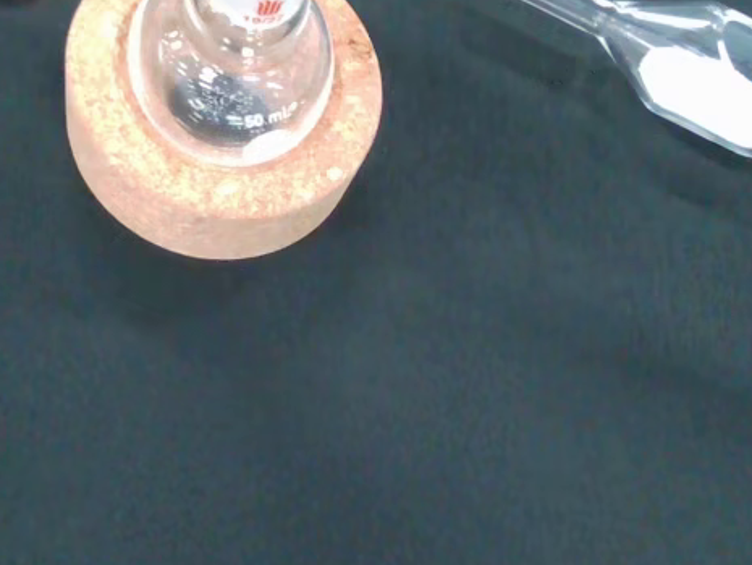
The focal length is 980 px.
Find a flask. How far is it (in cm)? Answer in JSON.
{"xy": [232, 63], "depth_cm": 22.7}
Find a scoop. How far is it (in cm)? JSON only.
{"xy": [680, 70], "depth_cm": 30.2}
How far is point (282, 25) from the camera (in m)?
0.219
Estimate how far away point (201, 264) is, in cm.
25.9
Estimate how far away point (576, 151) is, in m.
0.298
